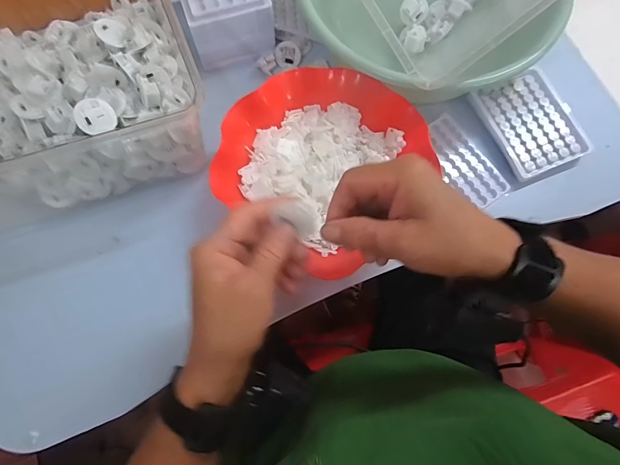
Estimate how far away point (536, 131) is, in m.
0.425
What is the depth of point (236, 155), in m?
0.360
